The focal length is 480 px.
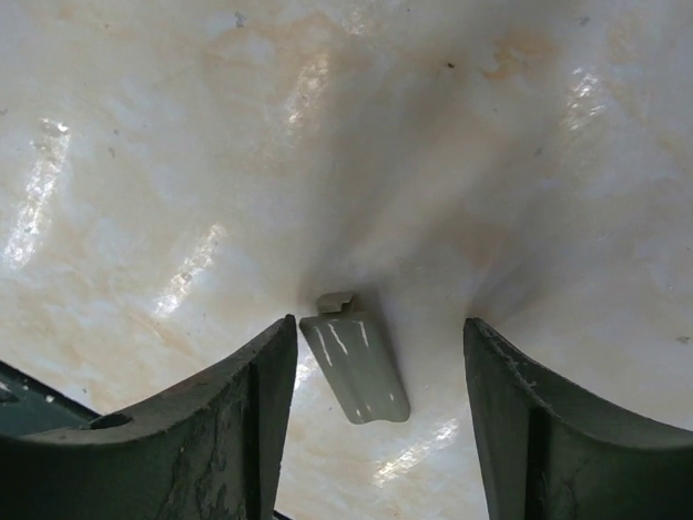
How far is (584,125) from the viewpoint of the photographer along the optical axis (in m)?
0.11

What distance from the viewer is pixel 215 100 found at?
12.6cm

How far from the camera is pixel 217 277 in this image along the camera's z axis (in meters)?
0.16

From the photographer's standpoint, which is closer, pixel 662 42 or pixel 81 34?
pixel 662 42

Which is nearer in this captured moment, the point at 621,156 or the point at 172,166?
the point at 621,156

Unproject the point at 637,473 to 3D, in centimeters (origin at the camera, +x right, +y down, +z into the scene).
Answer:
(2.9, 2.1, 4.5)

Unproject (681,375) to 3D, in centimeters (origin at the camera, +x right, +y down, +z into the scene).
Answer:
(10.6, 3.7, 14.1)

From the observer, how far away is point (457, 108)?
0.11 metres

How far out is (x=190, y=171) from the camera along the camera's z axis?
13.9 centimetres

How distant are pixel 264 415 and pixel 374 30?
0.297 ft

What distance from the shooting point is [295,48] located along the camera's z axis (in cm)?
11.5

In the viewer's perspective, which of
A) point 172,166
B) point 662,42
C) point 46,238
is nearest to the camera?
point 662,42

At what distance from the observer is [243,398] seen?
0.09 meters

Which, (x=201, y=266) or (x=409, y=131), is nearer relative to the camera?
(x=409, y=131)

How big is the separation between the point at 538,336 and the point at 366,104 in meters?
0.09

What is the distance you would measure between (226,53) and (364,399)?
0.11 meters

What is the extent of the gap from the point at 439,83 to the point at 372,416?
11.5 centimetres

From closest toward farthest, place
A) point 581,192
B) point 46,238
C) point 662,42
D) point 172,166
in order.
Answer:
point 662,42 → point 581,192 → point 172,166 → point 46,238

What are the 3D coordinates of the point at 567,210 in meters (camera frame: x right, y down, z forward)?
(0.058, -0.013, 0.121)

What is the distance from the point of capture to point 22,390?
20.9cm

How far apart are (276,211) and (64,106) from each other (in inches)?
2.46

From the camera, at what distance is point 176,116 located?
131 millimetres

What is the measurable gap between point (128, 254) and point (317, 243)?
6.4cm
